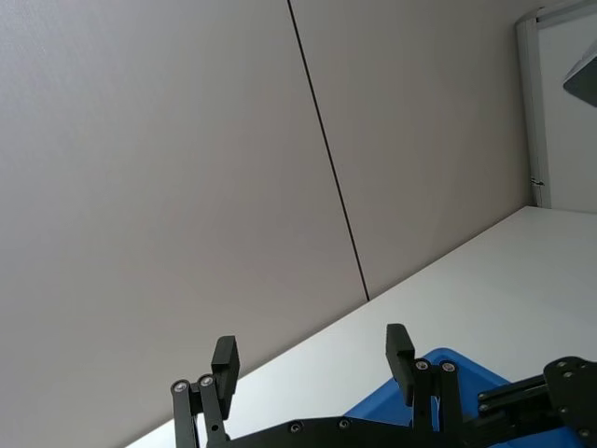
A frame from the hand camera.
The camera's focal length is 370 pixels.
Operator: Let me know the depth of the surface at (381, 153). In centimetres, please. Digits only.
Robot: 58.1
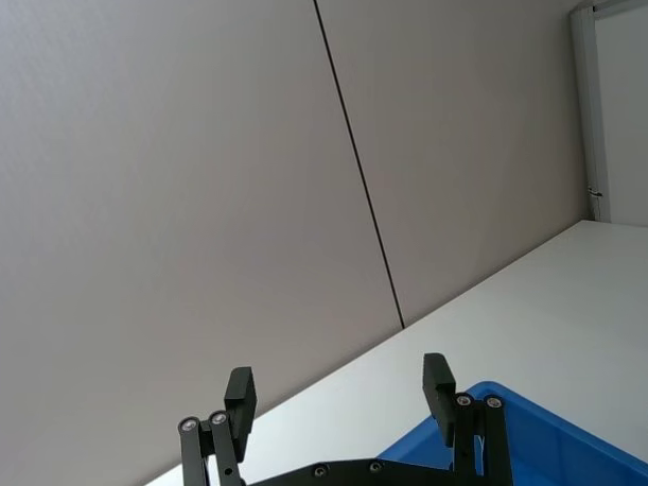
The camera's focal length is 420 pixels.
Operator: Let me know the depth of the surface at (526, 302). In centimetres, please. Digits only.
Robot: 58.1
